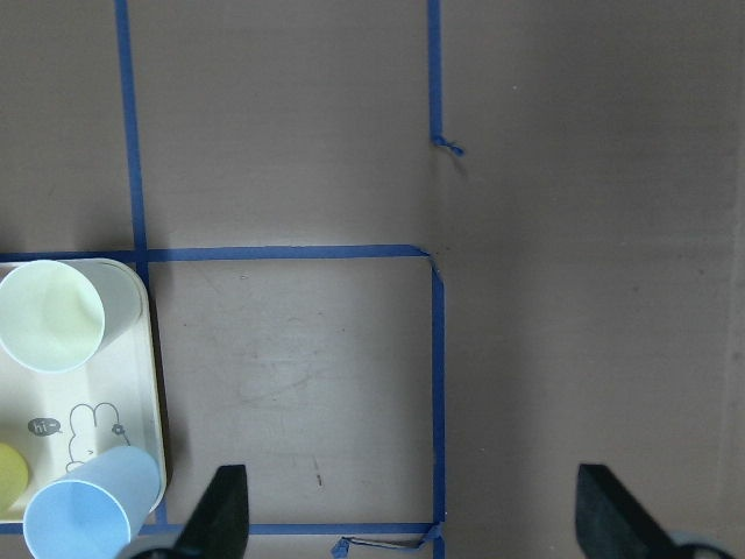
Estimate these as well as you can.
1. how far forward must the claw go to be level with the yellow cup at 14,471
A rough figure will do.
11 inches.
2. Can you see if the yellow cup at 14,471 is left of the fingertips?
Yep.
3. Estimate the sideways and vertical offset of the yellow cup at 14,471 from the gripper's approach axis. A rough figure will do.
12 inches left, 5 inches down.
